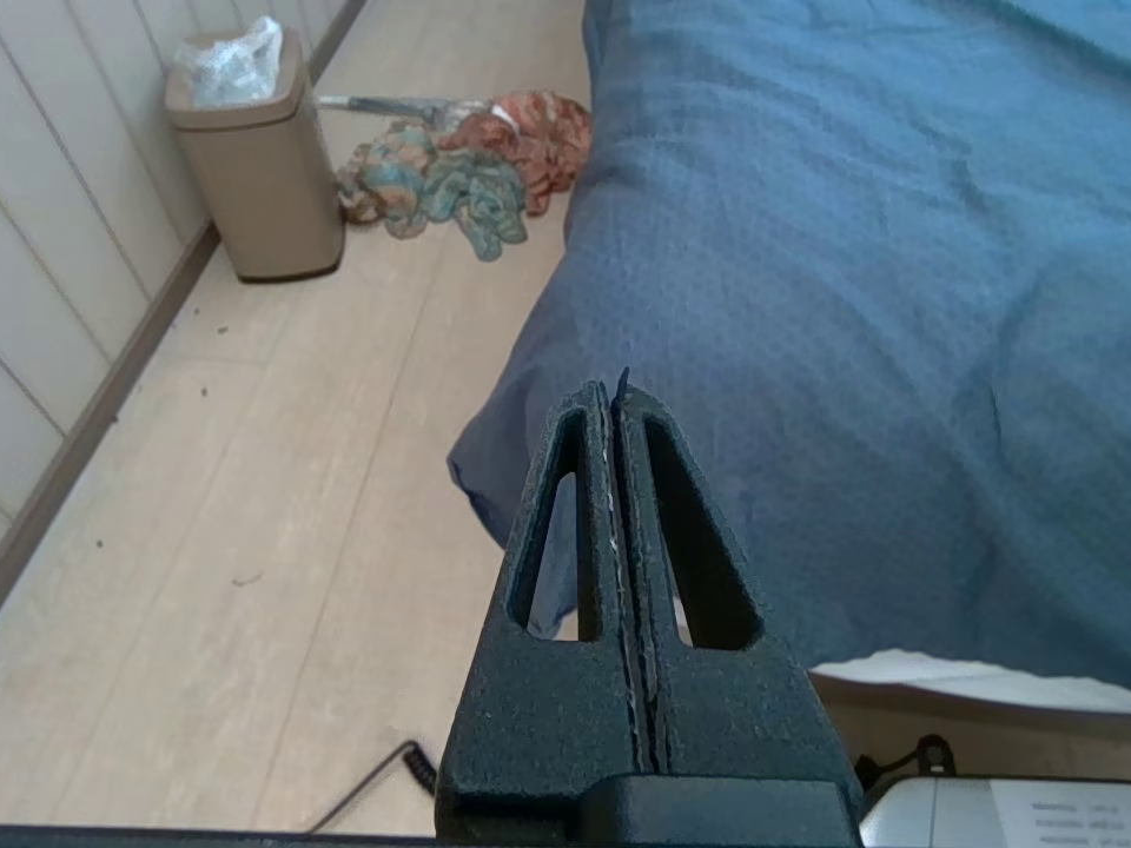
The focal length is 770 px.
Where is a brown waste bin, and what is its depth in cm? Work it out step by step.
Location: (253, 145)
Opposite edges: (201, 186), (323, 145)
Size in pixels = sqrt((323 - 201)^2 + (186 - 145)^2) = 129 px
Real size ≈ 18.8 cm
Distance from the camera = focal length * real size / size in pixels = 770 * 18.8 / 129 = 112.2 cm
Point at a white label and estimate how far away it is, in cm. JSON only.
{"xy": [1060, 814], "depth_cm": 52.3}
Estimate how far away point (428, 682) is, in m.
0.896
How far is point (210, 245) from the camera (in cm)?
131.8
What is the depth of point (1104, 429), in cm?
33.2
